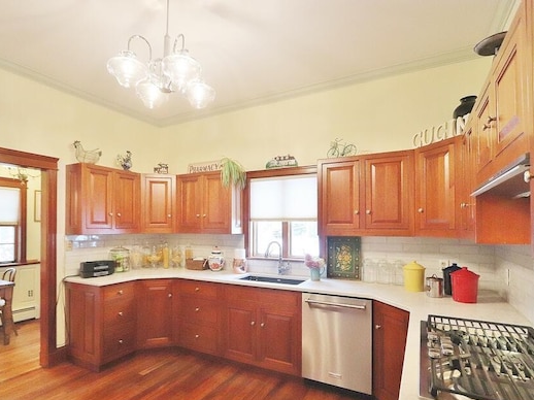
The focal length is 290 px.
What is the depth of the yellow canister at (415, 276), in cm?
258.4
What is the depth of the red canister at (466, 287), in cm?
221.1
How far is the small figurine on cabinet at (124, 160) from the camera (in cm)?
385.2
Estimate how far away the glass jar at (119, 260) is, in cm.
372.5
